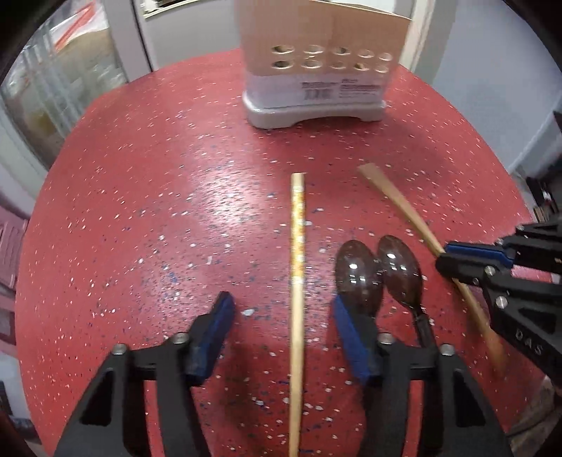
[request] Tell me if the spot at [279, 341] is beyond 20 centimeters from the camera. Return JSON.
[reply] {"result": false}
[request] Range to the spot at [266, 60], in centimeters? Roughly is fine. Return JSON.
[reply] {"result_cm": 12}
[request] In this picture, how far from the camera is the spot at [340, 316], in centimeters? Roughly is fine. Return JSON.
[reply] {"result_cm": 10}
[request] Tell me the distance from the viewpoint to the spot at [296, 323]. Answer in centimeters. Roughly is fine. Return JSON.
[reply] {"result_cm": 12}
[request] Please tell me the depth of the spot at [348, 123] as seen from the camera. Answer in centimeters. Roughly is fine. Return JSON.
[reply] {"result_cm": 20}
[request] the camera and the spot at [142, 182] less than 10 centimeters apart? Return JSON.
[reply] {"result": false}
